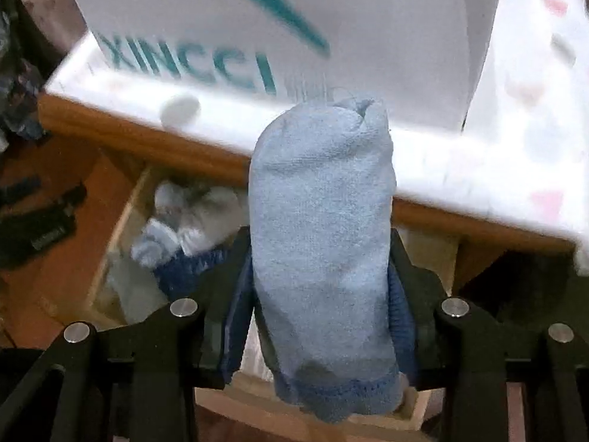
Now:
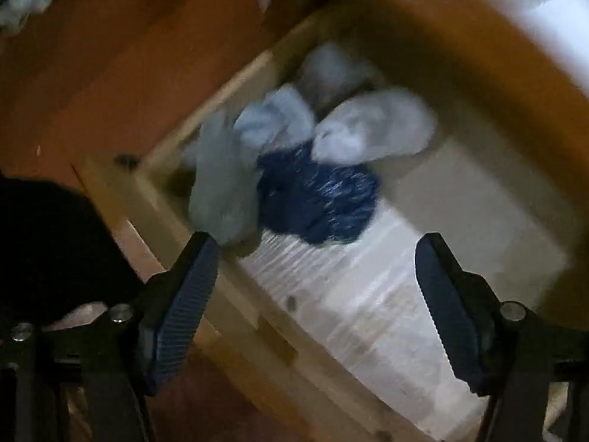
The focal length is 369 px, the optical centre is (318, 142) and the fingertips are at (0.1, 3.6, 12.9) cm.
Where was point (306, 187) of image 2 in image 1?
[189, 275]
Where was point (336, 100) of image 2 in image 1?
[185, 214]
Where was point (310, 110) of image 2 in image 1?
[170, 228]
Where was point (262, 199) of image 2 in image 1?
[167, 293]
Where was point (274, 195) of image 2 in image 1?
[173, 288]
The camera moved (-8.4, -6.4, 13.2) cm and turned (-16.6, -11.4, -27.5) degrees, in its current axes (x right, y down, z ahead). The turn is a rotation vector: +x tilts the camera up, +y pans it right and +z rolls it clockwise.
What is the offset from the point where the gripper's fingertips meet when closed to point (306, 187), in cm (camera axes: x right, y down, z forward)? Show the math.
Same point in image 1: (189, 275)
Lens distortion: too large to triangulate
Depth ~ 28.7 cm
Right of the camera = (x - centre x) * depth / focal length = (306 - 318) * 28.7 / 369 = -0.9 cm
Down from the camera = (y - centre y) * depth / focal length = (187 - 142) * 28.7 / 369 = 3.5 cm
Offset = (right, down, depth) - fingertips = (-0.9, 3.5, 28.7) - (0.1, 3.6, 12.9) = (-1.0, -0.1, 15.8) cm
Between the fingers? no
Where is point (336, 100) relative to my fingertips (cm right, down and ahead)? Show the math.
Same point in image 1: (185, 214)
Lens distortion: too large to triangulate
Depth ~ 30.7 cm
Right of the camera = (x - centre x) * depth / focal length = (336 - 318) * 30.7 / 369 = 1.5 cm
Down from the camera = (y - centre y) * depth / focal length = (100 - 142) * 30.7 / 369 = -3.5 cm
Offset = (right, down, depth) - fingertips = (1.5, -3.5, 30.7) - (0.1, 3.6, 12.9) = (1.4, -7.1, 17.8) cm
Between the fingers? no
